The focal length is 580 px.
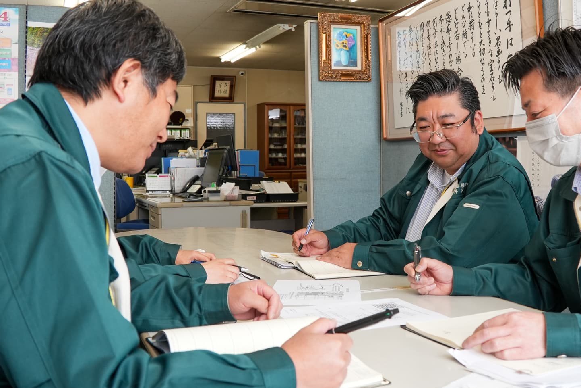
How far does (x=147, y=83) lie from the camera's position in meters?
0.98

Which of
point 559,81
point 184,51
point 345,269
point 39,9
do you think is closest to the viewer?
point 184,51

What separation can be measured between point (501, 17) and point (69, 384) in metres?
2.49

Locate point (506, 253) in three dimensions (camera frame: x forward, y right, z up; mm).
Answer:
(1872, 711, -195)

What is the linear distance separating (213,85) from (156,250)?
29.3 feet

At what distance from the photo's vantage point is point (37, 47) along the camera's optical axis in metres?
3.00

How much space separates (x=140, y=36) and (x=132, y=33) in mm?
14

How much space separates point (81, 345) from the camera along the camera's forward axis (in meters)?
0.71

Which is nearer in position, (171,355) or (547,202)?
(171,355)

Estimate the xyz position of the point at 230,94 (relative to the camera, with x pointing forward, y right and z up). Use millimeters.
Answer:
(10691, -1083, 1802)

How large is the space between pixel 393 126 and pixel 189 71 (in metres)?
7.66

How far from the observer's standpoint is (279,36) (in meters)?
8.09

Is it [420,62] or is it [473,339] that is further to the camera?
[420,62]

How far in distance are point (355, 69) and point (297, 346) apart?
2853 millimetres

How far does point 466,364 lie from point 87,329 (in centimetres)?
60

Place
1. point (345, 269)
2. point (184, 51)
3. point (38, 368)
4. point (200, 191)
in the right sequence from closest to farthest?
point (38, 368) < point (184, 51) < point (345, 269) < point (200, 191)

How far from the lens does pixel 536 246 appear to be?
1.48m

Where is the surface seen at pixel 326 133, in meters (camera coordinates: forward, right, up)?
(3.48, 0.22, 0.36)

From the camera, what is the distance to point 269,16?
7.10 m

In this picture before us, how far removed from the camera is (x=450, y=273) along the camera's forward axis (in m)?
1.48

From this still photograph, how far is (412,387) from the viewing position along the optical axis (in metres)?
0.89

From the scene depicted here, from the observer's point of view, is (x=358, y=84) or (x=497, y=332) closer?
(x=497, y=332)

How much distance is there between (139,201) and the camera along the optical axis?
5573 mm
